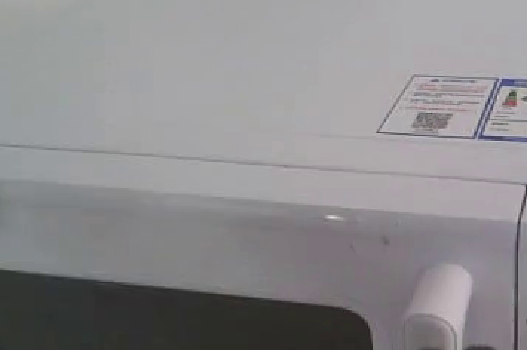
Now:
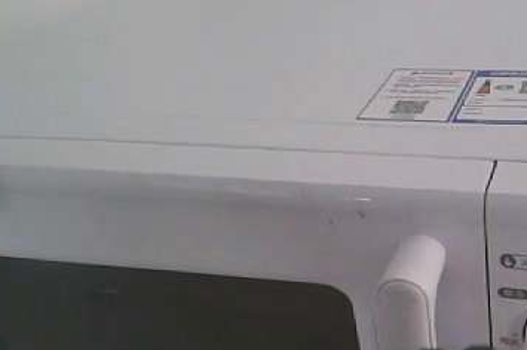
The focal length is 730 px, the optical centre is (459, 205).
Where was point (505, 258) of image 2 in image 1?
out of view
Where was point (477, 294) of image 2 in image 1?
[503, 323]
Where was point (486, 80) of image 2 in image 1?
[511, 90]
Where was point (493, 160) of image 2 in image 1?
[525, 185]
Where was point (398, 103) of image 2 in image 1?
[419, 115]
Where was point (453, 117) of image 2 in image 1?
[479, 134]
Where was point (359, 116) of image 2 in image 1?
[379, 129]
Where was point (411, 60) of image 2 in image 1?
[429, 64]
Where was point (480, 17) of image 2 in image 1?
[497, 16]
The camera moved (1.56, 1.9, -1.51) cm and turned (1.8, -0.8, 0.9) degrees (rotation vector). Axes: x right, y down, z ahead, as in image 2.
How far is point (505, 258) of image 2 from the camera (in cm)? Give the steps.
Same point in image 1: out of view, so can't triangulate
Depth by eye ≈ 29.1 cm
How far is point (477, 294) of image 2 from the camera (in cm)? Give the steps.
Same point in image 1: (503, 323)
Lens distortion: small
Without the rotation = (503, 323) rotated by (-1.8, 0.8, -0.9) degrees = (516, 346)
Parallax in y = 346 - 294 = 52 px
Pixels from centre = 346 - 205 = 141 px
Depth = (focal length · move down - pixels from centre · move ahead) / parallax = (730 · 1.9 - 141 · (-1.51)) / 52 = (1387 - (-212.91)) / 52 = 1599.91 / 52 = 30.8 cm
